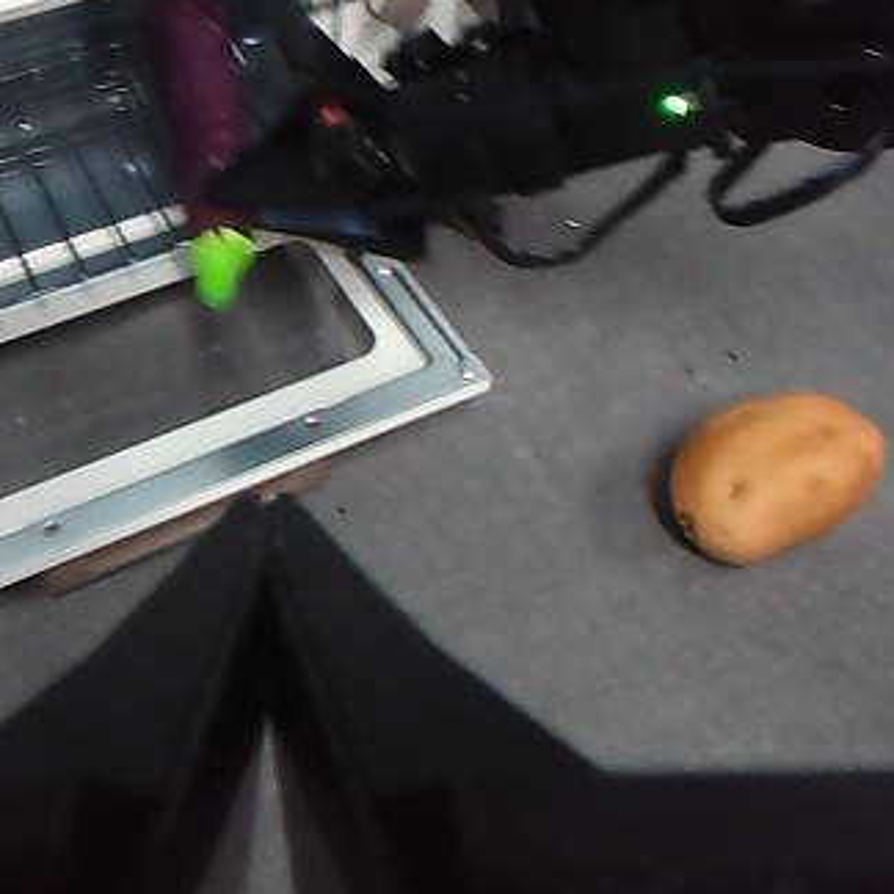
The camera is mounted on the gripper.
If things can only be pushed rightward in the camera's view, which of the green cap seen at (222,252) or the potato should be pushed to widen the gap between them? the potato
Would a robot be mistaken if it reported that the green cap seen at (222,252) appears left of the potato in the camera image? no
